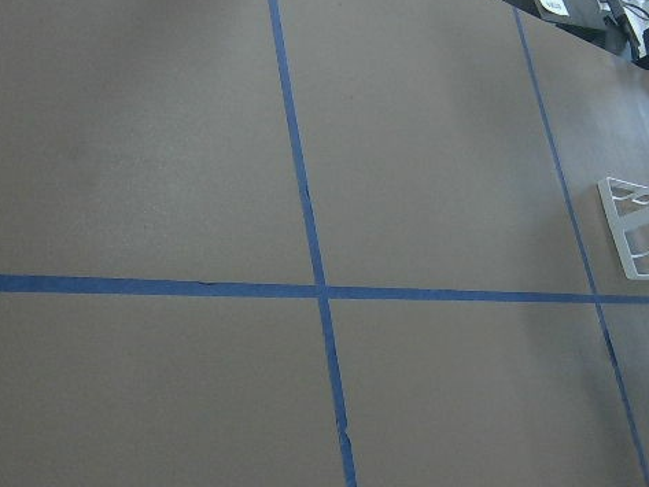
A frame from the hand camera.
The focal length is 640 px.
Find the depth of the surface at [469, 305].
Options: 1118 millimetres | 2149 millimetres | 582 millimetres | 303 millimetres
582 millimetres

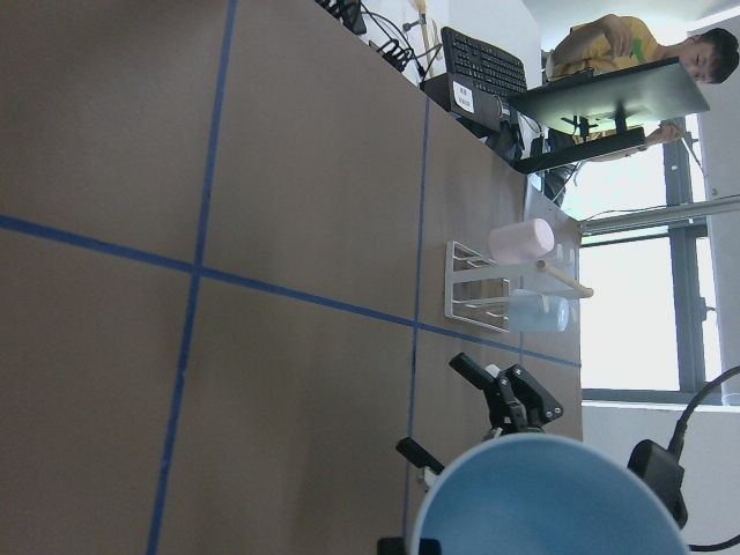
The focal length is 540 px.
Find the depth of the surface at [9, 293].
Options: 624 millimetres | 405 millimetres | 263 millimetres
405 millimetres

